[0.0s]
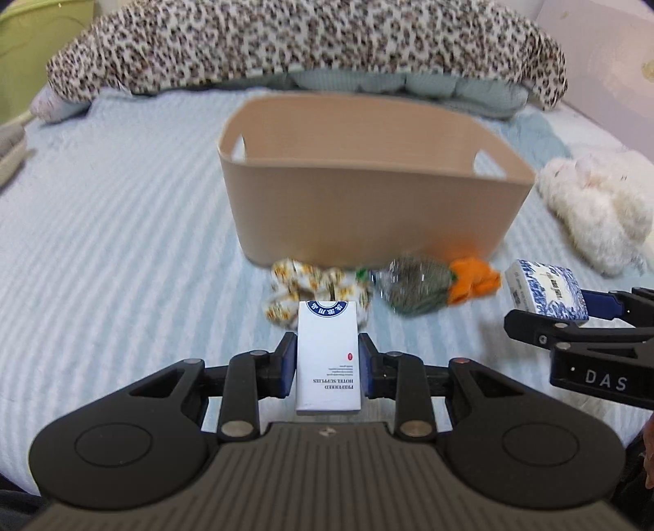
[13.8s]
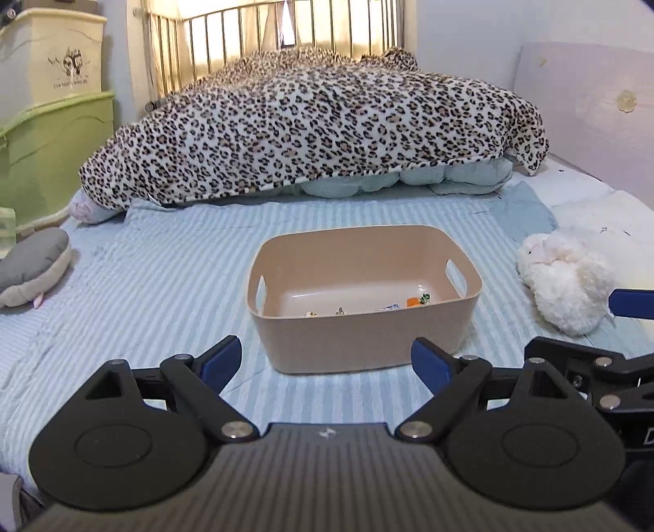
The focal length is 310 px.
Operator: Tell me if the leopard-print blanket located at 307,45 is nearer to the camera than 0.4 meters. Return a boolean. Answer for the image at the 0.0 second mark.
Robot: false
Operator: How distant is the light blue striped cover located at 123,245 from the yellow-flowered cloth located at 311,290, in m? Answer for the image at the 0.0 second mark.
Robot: Close to 0.220 meters.
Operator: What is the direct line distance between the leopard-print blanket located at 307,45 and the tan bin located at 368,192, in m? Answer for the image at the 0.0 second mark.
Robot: It comes to 0.591 meters.
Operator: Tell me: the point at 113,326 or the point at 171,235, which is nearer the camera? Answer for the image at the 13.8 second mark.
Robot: The closer one is the point at 113,326.
